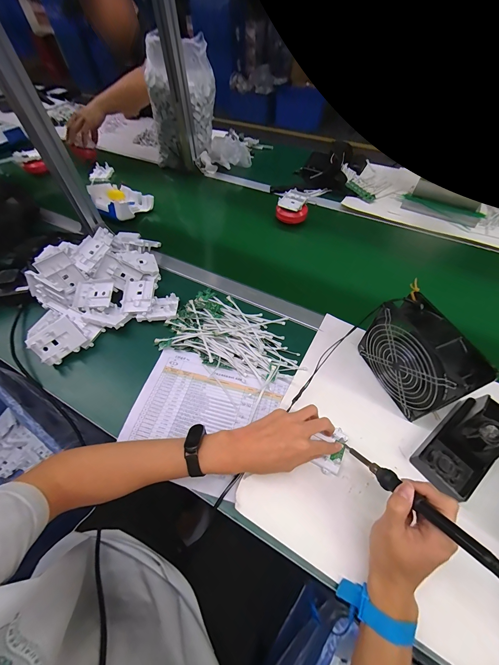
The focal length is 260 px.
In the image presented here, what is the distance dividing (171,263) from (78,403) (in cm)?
40.0

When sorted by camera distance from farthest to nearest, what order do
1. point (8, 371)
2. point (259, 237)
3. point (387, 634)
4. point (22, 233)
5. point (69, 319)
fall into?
1. point (259, 237)
2. point (8, 371)
3. point (22, 233)
4. point (69, 319)
5. point (387, 634)

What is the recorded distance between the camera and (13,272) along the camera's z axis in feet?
1.824

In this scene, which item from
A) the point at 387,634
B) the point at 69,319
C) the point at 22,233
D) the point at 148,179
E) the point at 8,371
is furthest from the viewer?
the point at 148,179

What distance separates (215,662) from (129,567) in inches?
6.88

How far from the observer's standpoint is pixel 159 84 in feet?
2.366

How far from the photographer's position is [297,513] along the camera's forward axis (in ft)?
1.178

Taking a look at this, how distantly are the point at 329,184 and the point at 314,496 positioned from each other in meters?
0.818

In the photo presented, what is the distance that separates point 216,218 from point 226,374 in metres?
0.795

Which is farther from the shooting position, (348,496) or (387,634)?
(348,496)

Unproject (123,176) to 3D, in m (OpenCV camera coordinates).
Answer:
(-0.438, -0.543, 0.901)

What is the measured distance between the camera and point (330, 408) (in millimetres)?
434

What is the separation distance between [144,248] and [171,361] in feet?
0.990

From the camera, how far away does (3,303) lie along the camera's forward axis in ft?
1.817

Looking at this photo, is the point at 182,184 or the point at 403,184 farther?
the point at 182,184

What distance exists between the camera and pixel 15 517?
253mm

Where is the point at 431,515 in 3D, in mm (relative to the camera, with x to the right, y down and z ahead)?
(182, 183, 258)

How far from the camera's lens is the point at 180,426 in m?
0.423

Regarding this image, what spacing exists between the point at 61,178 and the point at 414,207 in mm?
873

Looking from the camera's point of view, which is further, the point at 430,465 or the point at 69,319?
the point at 69,319

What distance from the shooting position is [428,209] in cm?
72.5

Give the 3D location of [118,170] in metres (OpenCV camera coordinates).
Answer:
(-0.446, -0.552, 0.880)

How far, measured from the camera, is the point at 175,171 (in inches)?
35.51
